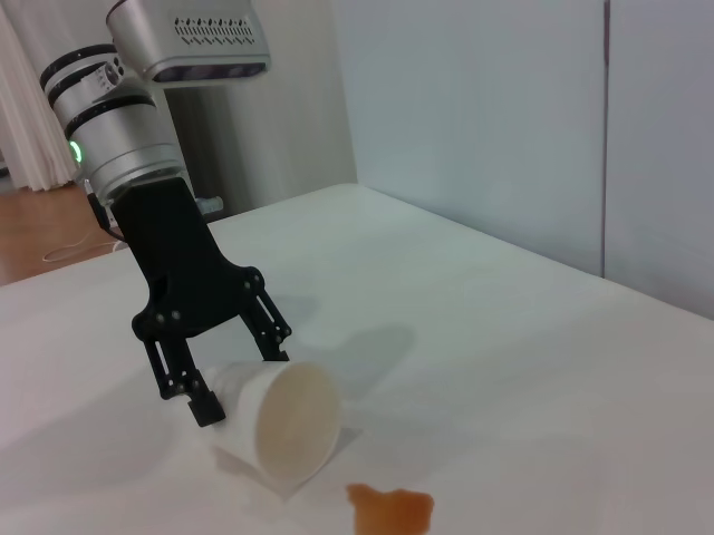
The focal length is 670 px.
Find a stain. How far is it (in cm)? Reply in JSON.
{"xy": [389, 509], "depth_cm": 38.5}
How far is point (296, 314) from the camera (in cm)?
61.7
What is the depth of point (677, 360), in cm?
48.3
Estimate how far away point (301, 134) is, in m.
1.364
